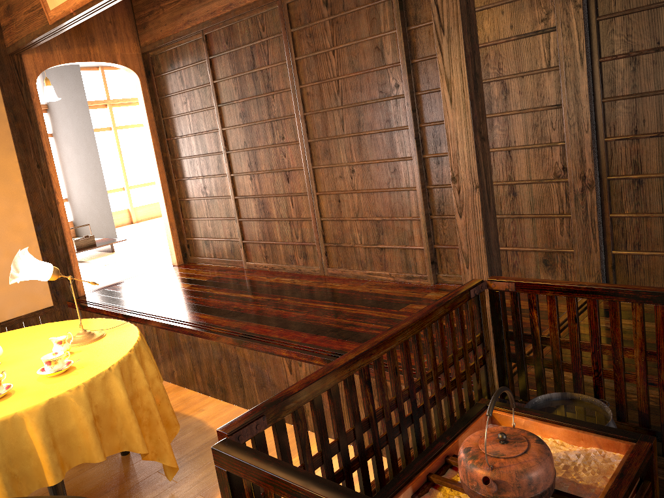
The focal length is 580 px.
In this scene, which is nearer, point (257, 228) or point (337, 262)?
point (337, 262)

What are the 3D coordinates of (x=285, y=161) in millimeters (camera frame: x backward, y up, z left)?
(-4370, 664, 352)

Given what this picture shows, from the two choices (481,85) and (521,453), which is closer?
(521,453)

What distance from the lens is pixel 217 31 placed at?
452 centimetres

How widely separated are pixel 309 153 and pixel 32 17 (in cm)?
216

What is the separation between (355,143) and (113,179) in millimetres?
11374

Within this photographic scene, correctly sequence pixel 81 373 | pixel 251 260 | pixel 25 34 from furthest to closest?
1. pixel 251 260
2. pixel 25 34
3. pixel 81 373

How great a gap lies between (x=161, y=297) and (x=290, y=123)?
1664 millimetres

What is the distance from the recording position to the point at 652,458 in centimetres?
129

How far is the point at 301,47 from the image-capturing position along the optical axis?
13.0 feet

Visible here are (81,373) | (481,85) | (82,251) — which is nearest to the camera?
(481,85)

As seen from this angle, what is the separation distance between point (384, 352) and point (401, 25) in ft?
7.98

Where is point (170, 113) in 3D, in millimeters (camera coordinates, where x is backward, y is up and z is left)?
(-5292, 1251, 1485)

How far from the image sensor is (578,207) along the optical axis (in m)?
2.96

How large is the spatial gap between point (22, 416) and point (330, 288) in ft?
7.27

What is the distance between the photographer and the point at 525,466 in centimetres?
115

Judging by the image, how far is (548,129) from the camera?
3.03m

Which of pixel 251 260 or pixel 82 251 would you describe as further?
pixel 82 251

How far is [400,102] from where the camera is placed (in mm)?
3551

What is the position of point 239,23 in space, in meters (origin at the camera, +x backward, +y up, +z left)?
(-4.32, 1.71, 0.70)

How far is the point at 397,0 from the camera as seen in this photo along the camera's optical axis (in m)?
3.36

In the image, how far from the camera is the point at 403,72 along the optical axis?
3.46m

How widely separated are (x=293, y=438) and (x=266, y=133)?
237 centimetres
